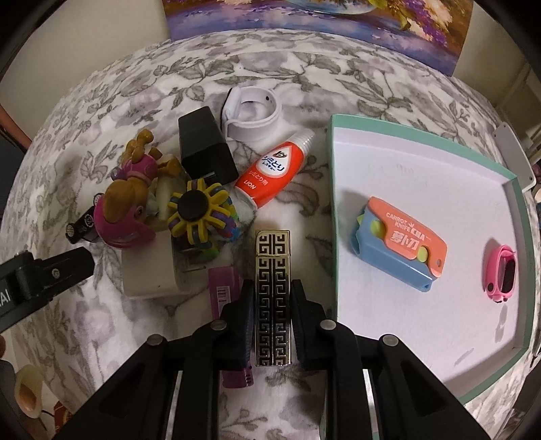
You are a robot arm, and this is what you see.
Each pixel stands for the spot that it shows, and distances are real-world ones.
(1) Find the distance between the spot at pixel column 166, row 238 and the spot at pixel column 369, row 151. Round it.
Solution: Going straight from the spot at pixel column 166, row 238 to the spot at pixel column 369, row 151 covers 17cm.
(2) Find the distance between the spot at pixel column 174, row 238 and the spot at pixel column 204, row 64. Round it.
Solution: Going straight from the spot at pixel column 174, row 238 to the spot at pixel column 204, row 64 covers 22cm.
(3) Find the distance between the spot at pixel column 431, row 278 and the spot at pixel column 263, row 102. Round it.
Solution: Going straight from the spot at pixel column 431, row 278 to the spot at pixel column 263, row 102 covers 20cm.
(4) Estimate the camera's range to the spot at pixel column 369, row 151. Round it.
Solution: From the lens, the spot at pixel column 369, row 151 is about 15cm away.
(5) Work out whether the spot at pixel column 217, row 281 or the spot at pixel column 204, row 64 is the more distant one.
Solution: Checking the spot at pixel column 217, row 281 against the spot at pixel column 204, row 64, the farther from the camera turns out to be the spot at pixel column 204, row 64.
(6) Work out which of the spot at pixel column 431, row 278 and the spot at pixel column 263, row 102 is closer to the camera.
Solution: Of the spot at pixel column 431, row 278 and the spot at pixel column 263, row 102, the camera is closer to the spot at pixel column 431, row 278.
(7) How far into the scene is the spot at pixel column 166, row 238, counting from the camera? Round it.
Solution: The spot at pixel column 166, row 238 appears at a camera distance of 11cm.
